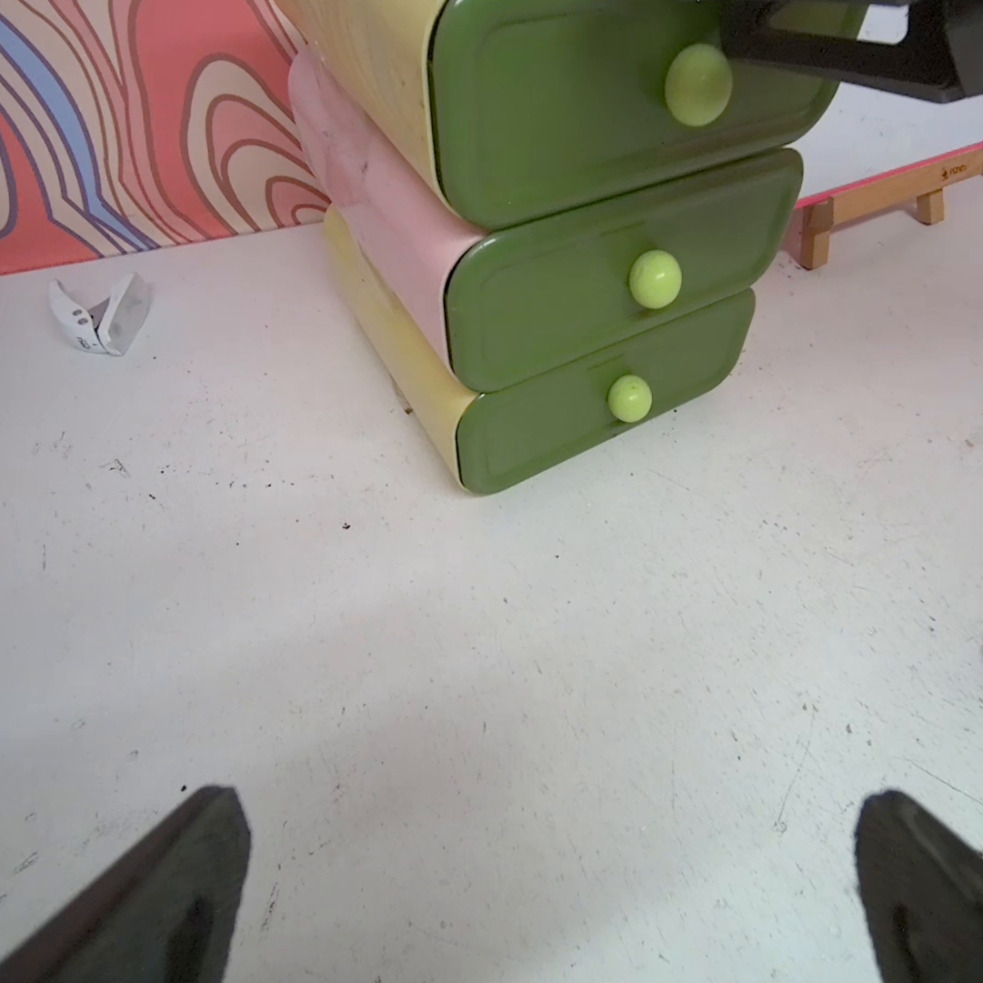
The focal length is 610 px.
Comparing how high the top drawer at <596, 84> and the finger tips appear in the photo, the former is higher.
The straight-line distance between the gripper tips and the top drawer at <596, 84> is 8 inches.
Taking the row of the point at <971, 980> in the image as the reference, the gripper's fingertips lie above it.
